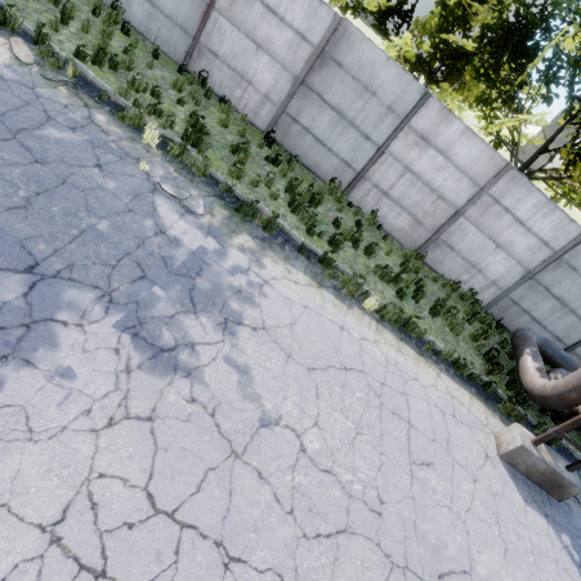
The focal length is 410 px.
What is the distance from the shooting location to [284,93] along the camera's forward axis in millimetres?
11073

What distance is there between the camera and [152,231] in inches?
272

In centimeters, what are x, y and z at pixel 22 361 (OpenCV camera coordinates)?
(-279, 73, 463)

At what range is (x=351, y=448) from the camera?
6.32 metres

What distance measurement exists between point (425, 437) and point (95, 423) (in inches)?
215

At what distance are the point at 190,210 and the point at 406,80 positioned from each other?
21.8 ft

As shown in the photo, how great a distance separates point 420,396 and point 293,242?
4149 millimetres

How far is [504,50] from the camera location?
1145 cm

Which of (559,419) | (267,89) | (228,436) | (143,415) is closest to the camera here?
(143,415)

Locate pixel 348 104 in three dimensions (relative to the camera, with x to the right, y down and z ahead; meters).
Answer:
(1.59, -5.05, 10.81)

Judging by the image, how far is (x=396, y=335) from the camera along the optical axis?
9.05 metres

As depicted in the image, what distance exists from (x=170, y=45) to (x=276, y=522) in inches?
468

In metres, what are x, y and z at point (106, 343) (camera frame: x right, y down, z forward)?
(-2.21, 0.62, 5.26)

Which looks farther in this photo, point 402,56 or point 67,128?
point 402,56

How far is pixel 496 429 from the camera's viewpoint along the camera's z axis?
29.3 feet

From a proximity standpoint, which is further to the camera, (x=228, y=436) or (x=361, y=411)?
(x=361, y=411)

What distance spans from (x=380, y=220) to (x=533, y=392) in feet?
20.3

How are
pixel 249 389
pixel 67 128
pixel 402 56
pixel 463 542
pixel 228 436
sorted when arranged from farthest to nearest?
1. pixel 402 56
2. pixel 67 128
3. pixel 463 542
4. pixel 249 389
5. pixel 228 436

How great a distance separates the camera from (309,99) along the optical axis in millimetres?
11041

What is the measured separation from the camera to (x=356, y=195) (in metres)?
12.1

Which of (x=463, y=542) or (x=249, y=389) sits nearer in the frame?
(x=249, y=389)

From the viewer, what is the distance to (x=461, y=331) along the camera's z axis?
10.5 m

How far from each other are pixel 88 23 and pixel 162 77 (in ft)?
6.14
